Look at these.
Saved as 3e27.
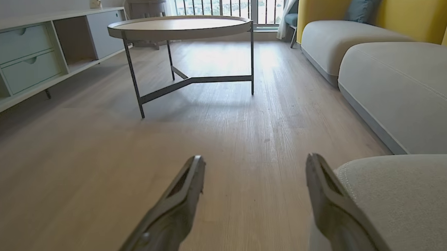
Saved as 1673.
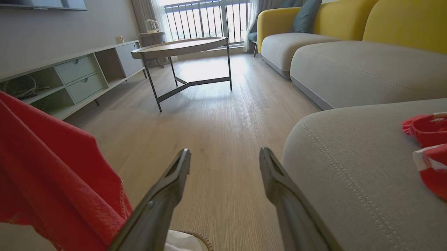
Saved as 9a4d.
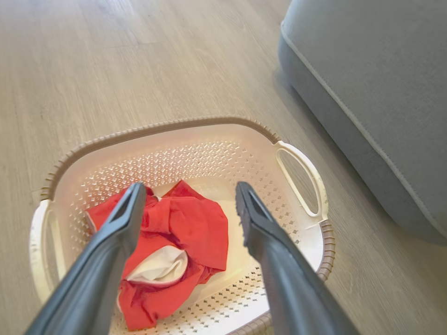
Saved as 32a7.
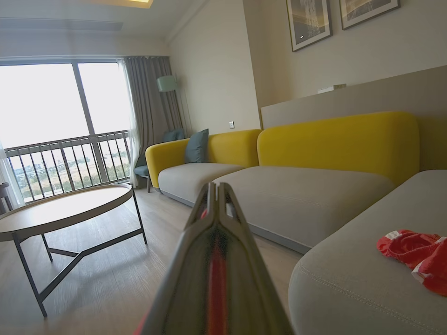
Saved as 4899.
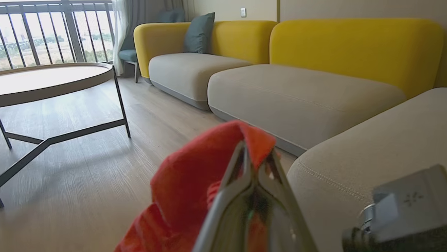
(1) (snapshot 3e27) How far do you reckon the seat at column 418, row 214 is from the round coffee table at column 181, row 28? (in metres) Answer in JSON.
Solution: {"estimate_m": 1.18}
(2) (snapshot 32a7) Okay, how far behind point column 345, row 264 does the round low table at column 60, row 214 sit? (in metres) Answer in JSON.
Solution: {"estimate_m": 0.55}
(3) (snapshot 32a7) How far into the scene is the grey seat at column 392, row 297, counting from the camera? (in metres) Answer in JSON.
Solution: {"estimate_m": 0.45}
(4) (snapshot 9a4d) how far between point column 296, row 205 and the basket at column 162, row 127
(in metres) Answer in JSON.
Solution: {"estimate_m": 0.20}
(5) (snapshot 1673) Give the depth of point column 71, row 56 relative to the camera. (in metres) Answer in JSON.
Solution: {"estimate_m": 1.27}
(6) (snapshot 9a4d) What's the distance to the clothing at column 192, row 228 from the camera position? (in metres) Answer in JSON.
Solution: {"estimate_m": 0.31}
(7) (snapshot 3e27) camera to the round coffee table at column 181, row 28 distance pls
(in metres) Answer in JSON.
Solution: {"estimate_m": 1.23}
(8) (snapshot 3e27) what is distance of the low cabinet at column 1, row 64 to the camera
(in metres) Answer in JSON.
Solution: {"estimate_m": 1.32}
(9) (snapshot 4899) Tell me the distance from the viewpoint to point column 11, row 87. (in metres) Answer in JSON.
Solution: {"estimate_m": 1.12}
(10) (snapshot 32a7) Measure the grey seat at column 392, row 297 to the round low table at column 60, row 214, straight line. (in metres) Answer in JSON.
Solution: {"estimate_m": 1.33}
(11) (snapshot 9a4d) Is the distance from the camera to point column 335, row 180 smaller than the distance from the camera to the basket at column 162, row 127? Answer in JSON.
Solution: {"estimate": false}
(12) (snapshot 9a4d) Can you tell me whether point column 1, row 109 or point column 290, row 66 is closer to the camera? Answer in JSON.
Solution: {"estimate": "point column 1, row 109"}
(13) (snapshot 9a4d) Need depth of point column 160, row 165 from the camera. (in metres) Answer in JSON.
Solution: {"estimate_m": 0.33}
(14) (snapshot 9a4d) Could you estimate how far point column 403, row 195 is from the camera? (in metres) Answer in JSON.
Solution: {"estimate_m": 0.42}
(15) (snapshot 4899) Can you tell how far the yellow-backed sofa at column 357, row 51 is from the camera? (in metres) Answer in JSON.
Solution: {"estimate_m": 1.31}
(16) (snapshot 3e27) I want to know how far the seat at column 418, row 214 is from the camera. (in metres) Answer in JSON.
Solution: {"estimate_m": 0.29}
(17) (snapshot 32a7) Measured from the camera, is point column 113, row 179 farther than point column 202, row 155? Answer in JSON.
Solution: {"estimate": true}
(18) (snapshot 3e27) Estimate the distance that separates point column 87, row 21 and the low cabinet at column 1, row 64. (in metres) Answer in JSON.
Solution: {"estimate_m": 0.73}
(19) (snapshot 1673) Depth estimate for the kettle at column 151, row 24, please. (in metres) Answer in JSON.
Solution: {"estimate_m": 2.86}
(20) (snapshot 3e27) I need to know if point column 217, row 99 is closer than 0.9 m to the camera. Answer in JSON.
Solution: {"estimate": false}
